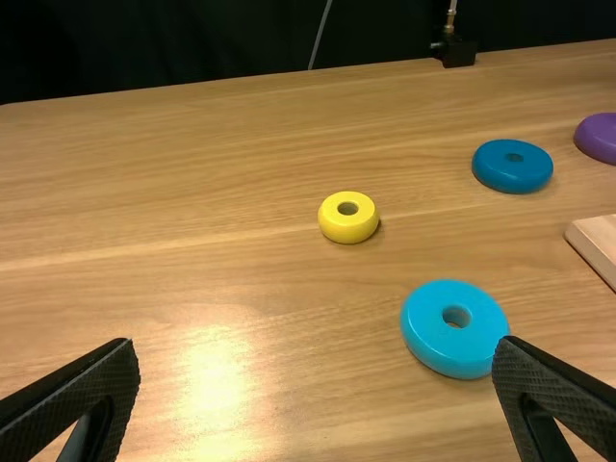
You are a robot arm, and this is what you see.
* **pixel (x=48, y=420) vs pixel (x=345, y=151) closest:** pixel (x=48, y=420)
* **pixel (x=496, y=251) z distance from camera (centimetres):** 28.1
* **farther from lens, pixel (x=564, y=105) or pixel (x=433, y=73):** pixel (x=433, y=73)
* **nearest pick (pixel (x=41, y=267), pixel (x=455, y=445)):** pixel (x=455, y=445)
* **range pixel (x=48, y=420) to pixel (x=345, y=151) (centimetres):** 36.5
